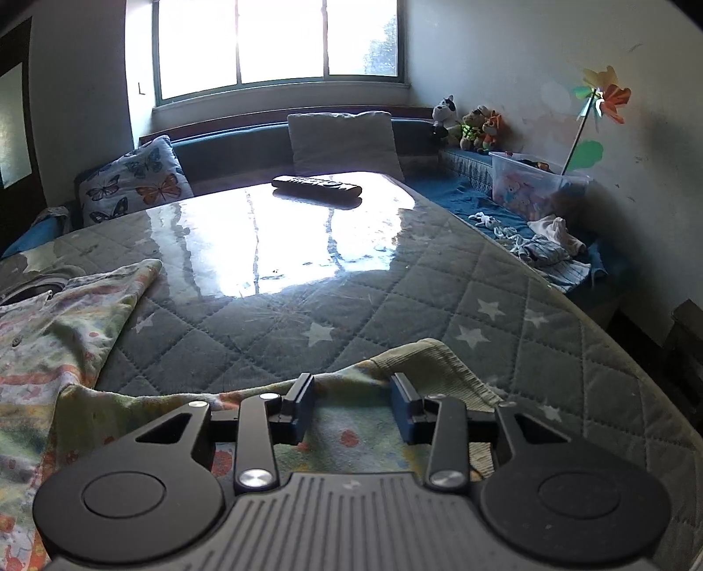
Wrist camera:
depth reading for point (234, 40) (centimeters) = 182.7
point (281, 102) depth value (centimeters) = 212.6
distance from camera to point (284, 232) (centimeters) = 36.2
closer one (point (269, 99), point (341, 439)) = point (341, 439)
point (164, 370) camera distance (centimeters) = 18.4
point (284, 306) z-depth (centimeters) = 24.1
